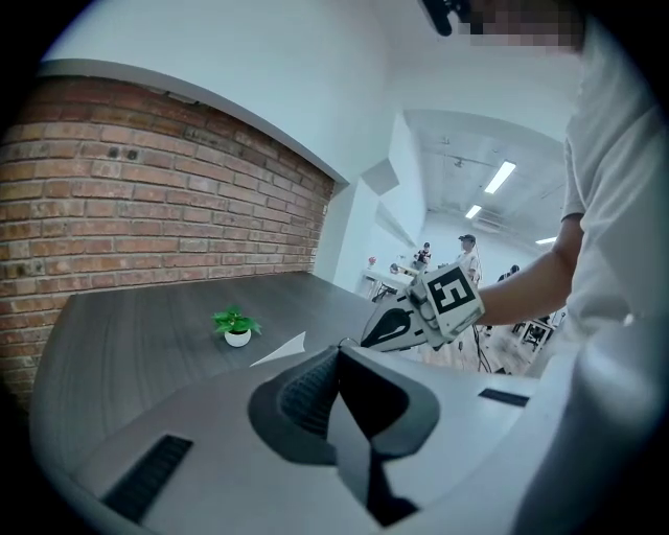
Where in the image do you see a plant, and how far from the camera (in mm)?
(237, 327), 306 mm
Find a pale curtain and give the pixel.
not in the image
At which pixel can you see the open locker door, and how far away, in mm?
not in frame
